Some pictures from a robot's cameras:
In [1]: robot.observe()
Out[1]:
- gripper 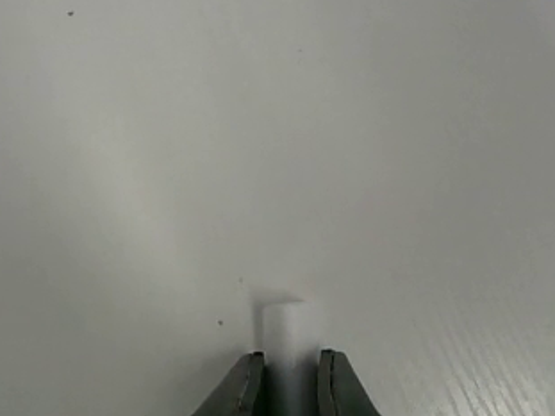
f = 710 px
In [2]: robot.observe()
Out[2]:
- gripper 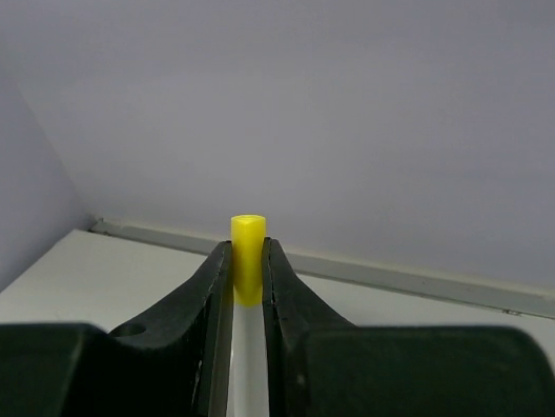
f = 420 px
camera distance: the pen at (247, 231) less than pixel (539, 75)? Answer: yes
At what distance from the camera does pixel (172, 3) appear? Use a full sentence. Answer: Relative to the camera, pixel (172, 3) sits at a depth of 35 centimeters.
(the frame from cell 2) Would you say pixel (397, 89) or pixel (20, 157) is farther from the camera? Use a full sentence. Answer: When pixel (397, 89) and pixel (20, 157) are compared by camera distance, the farther is pixel (20, 157).
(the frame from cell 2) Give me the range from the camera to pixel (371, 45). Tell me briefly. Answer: Measured from the camera, pixel (371, 45) is 30 centimeters away.
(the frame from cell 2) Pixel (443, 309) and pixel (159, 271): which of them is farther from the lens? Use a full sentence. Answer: Of pixel (443, 309) and pixel (159, 271), the one sitting further away is pixel (159, 271).
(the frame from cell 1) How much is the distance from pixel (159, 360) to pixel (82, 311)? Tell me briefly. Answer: From pixel (159, 360) to pixel (82, 311) it is 2 centimeters.
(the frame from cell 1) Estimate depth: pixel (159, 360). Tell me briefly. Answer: The image puts pixel (159, 360) at a depth of 15 centimeters.
